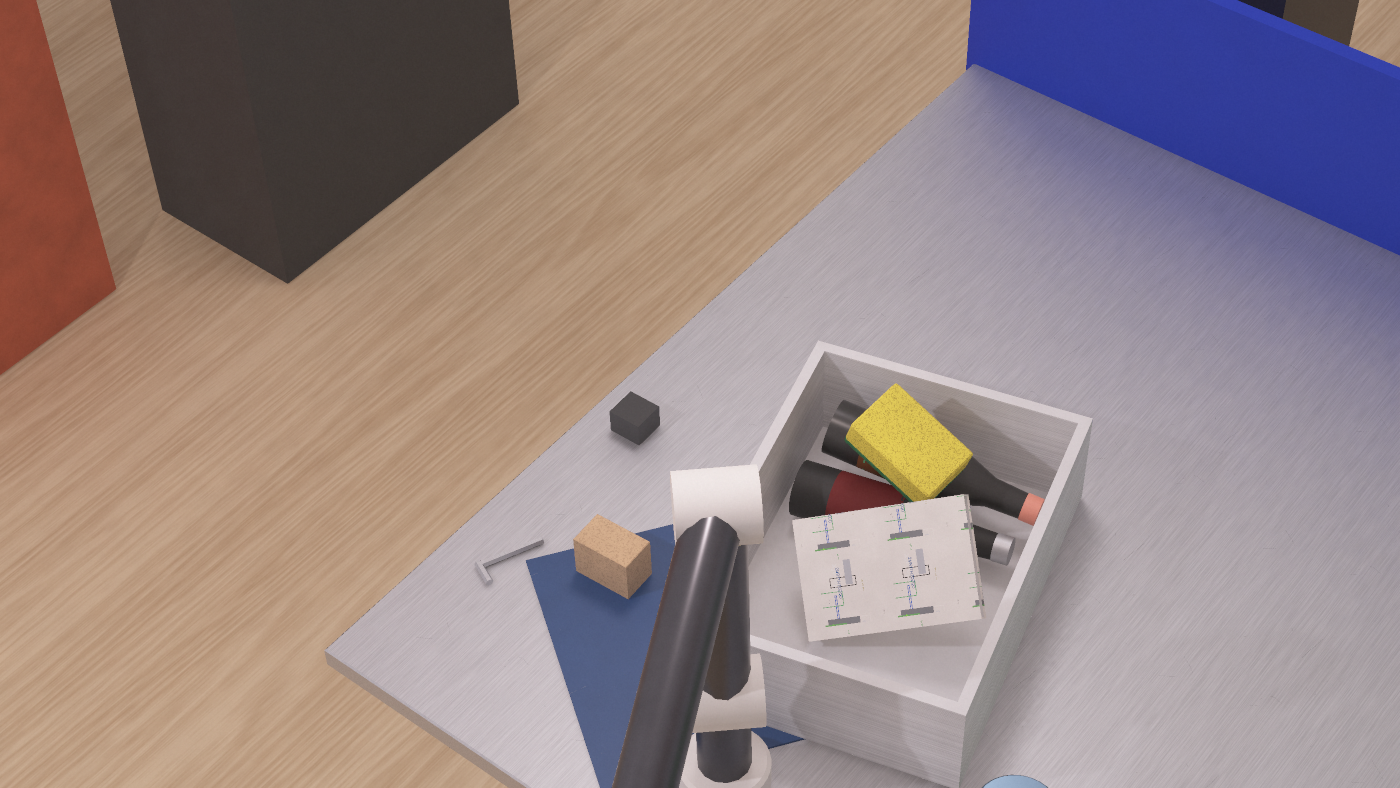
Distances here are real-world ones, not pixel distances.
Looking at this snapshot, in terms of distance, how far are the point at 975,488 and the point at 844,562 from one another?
173mm

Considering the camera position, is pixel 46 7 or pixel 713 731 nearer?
pixel 713 731

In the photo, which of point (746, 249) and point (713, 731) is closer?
point (713, 731)

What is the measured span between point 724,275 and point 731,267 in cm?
2.1

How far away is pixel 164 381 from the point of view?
350.5 cm

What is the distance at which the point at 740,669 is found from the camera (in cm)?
212.4

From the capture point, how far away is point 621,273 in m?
3.641

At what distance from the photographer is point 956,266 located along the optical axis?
276.6 centimetres

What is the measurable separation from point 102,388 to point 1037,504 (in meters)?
1.626

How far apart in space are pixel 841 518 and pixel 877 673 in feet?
0.516

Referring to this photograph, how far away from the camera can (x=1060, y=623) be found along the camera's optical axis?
2.403 meters

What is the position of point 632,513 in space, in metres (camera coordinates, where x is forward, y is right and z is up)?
(2.517, -0.071, -0.126)

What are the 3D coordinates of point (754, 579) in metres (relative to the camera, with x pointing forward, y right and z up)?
(2.444, 0.056, -0.190)

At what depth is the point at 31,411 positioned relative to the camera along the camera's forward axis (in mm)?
3469

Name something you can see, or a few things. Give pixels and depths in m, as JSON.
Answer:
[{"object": "sponge", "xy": [908, 446], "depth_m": 2.392}, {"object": "book", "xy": [889, 568], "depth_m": 2.344}]

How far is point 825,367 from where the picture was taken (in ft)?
8.271

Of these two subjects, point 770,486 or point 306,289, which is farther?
point 306,289

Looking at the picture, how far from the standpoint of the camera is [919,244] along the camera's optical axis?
279.3 centimetres
